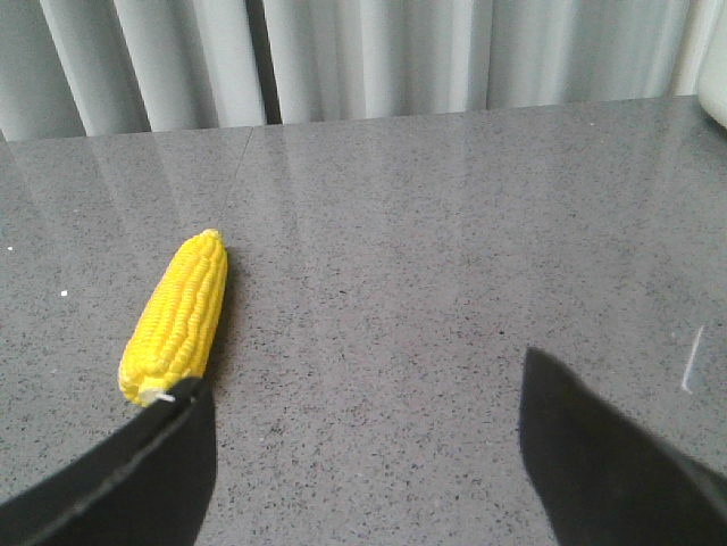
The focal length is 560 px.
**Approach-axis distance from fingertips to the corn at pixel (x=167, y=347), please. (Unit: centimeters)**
19.9 centimeters

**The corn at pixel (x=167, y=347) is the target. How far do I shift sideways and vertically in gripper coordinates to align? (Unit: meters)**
left: 0.120 meters and down: 0.097 meters

